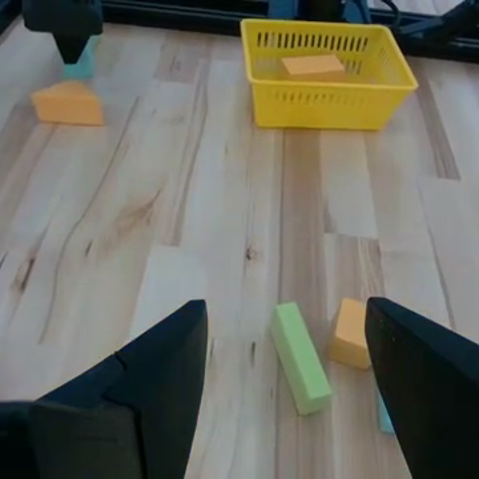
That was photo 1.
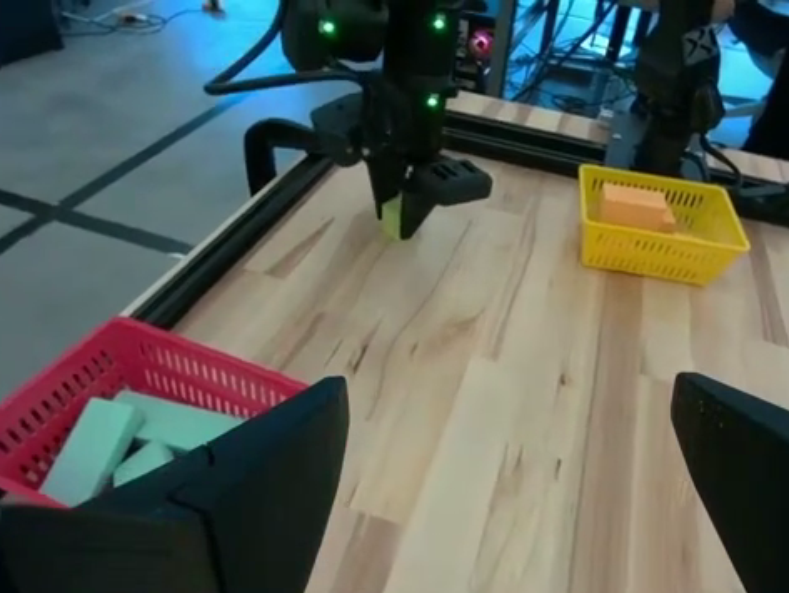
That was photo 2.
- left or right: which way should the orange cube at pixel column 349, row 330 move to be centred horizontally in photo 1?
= left
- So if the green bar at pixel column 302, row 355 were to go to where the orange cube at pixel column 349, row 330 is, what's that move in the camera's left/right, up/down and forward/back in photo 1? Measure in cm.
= 2.9 right, then 1.3 up, then 1.0 forward
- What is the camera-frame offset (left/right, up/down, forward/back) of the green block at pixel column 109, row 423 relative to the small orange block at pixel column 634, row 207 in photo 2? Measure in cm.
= 37.2 left, then 16.2 down, then 19.6 back
